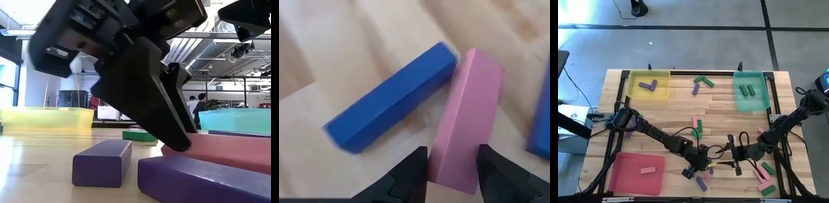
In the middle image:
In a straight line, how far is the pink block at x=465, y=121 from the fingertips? 2.0 cm
